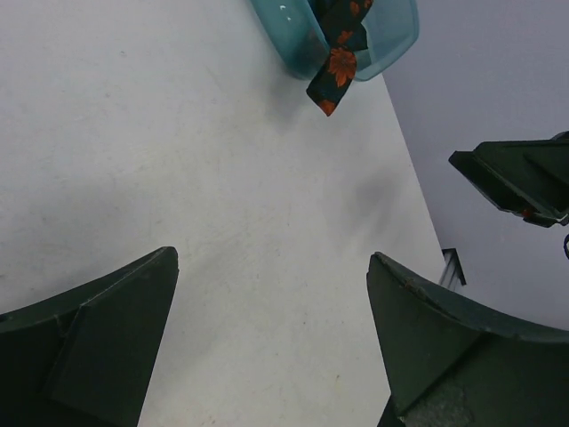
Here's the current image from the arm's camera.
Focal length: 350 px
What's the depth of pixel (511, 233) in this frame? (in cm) 67.5 centimeters
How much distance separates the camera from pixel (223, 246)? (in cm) 30.6 centimeters
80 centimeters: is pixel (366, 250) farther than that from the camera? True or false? false
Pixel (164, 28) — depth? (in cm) 29.6 centimeters
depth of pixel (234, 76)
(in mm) 349 millimeters
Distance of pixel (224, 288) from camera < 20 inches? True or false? true
